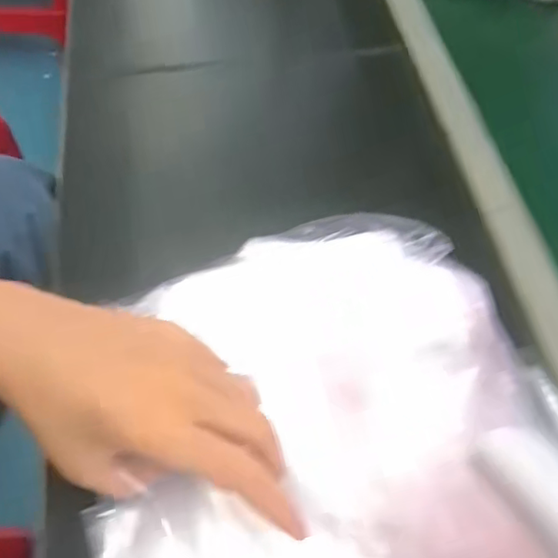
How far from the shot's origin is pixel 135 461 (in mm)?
285

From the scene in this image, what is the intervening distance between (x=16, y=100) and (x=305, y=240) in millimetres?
1367

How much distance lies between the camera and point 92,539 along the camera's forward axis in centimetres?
30.7

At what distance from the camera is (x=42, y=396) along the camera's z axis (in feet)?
0.821

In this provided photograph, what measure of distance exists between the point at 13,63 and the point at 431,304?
137.5cm

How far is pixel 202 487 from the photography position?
30.5 cm

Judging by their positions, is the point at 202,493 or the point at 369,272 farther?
the point at 369,272

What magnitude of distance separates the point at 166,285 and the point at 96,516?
137 millimetres

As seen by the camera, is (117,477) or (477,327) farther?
(477,327)

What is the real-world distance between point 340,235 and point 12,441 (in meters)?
0.525

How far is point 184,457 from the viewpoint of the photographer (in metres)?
0.258

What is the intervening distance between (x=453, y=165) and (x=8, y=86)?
1.338 m

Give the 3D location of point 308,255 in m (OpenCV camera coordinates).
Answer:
(0.019, -0.015, 0.382)

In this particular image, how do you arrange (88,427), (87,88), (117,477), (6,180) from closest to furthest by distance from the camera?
(88,427) < (117,477) < (6,180) < (87,88)

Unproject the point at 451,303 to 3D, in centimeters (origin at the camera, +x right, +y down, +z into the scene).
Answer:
(10.3, 1.4, 36.3)

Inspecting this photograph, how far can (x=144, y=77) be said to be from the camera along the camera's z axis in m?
0.493

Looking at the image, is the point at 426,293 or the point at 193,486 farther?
the point at 426,293

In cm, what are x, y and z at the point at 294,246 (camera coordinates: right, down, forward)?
(1.0, -2.1, 38.3)

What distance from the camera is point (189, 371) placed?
0.280m

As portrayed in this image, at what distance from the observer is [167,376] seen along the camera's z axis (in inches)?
10.66

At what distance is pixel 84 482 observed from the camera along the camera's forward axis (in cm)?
28.1

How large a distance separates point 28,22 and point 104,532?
128.8cm

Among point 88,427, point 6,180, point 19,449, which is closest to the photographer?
point 88,427
